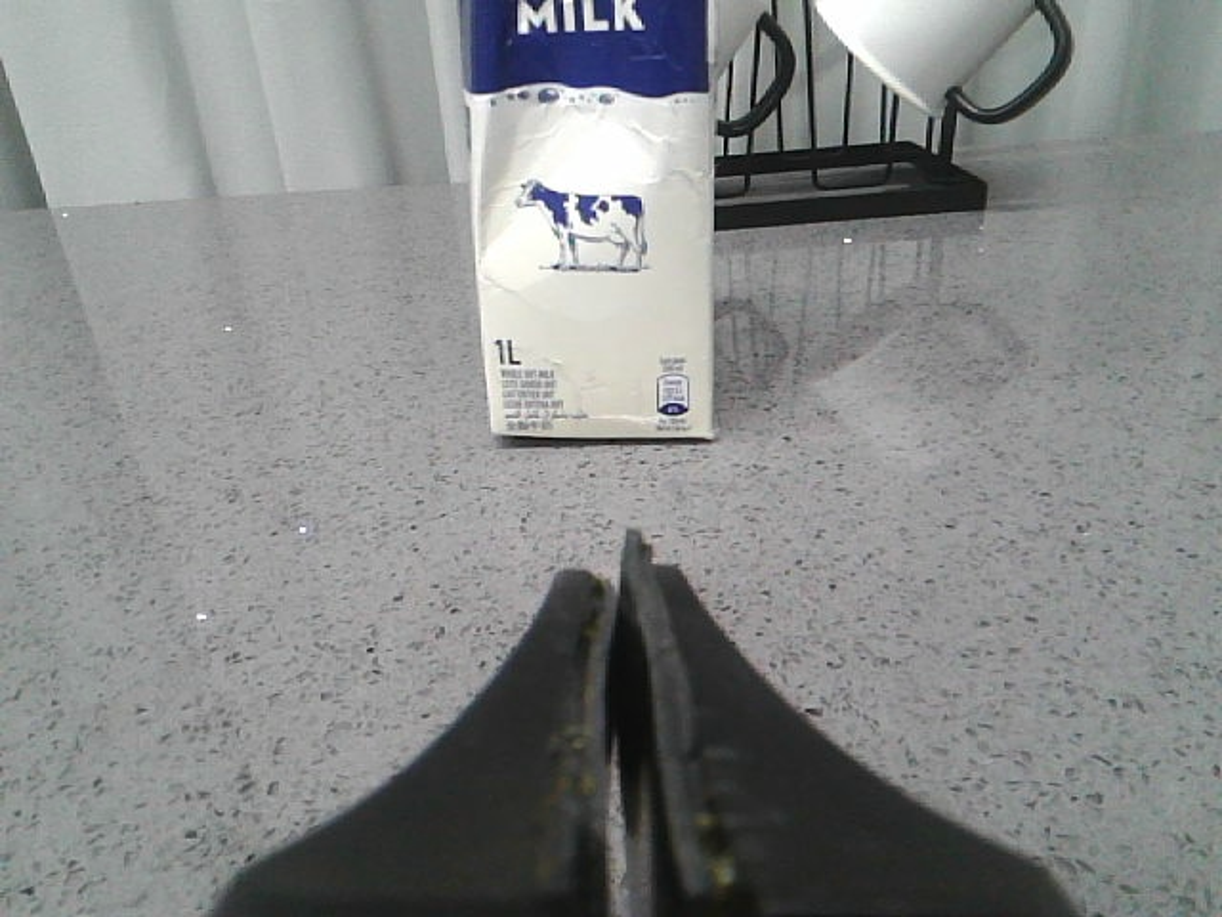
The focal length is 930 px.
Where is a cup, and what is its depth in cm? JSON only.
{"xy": [927, 46], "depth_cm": 47.2}
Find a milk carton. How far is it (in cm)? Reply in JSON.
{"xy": [587, 90], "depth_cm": 26.2}
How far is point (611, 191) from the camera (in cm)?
27.2
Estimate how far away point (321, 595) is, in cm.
24.9
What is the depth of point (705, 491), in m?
0.283
